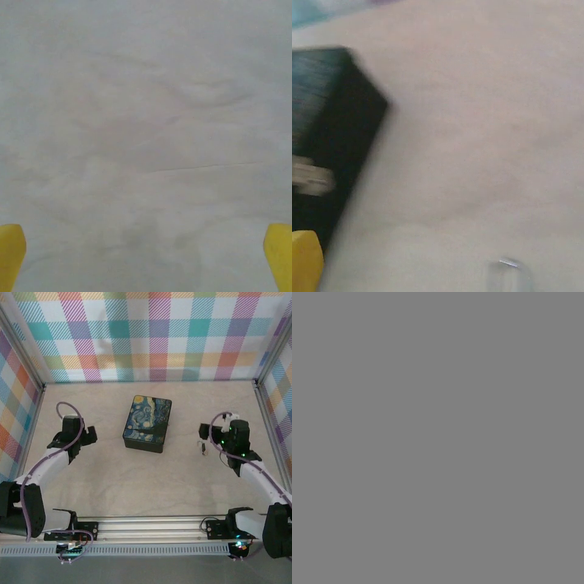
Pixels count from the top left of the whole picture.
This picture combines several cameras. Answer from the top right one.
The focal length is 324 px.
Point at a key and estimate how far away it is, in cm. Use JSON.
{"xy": [507, 284], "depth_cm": 22.6}
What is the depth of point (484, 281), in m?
0.231
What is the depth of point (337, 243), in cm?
28.5
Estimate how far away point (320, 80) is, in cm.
27.6
